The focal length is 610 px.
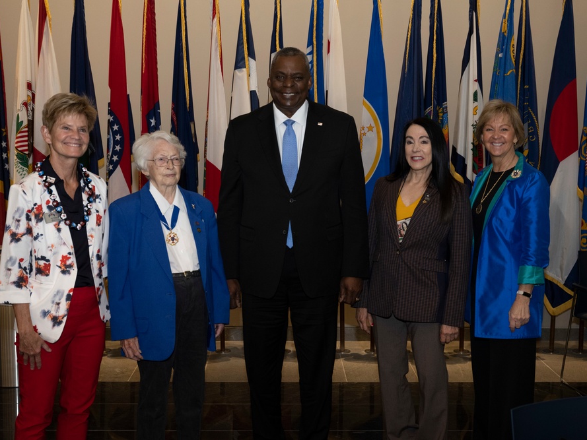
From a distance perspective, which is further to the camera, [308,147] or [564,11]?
[564,11]

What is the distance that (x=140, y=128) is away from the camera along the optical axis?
5047 millimetres

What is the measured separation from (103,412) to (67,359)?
1257 millimetres

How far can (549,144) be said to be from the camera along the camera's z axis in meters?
4.62

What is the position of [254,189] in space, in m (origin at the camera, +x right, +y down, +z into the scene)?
(-0.17, -0.14, 2.73)

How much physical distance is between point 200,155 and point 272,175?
262 centimetres

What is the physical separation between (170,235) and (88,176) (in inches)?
16.0

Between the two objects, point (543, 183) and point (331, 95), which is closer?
point (543, 183)

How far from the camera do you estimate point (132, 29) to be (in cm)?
516

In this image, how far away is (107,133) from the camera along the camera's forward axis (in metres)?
4.76

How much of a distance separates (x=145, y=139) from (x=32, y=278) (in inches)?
27.7

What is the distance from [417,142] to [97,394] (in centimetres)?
254

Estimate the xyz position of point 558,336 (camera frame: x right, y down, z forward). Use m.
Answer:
(2.26, 0.99, 5.25)

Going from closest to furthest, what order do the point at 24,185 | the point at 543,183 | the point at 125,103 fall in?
1. the point at 24,185
2. the point at 543,183
3. the point at 125,103

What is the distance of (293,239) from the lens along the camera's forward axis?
8.84 feet

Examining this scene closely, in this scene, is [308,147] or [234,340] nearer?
[308,147]

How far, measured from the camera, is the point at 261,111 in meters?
2.82

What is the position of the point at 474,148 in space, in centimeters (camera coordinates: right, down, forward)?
(132, -52, 450)

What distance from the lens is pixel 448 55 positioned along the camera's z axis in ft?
17.2

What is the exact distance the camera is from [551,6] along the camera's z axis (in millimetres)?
5144

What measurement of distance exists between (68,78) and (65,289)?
3.35m

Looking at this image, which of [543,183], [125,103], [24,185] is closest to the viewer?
[24,185]

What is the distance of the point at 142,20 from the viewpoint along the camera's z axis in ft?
16.1
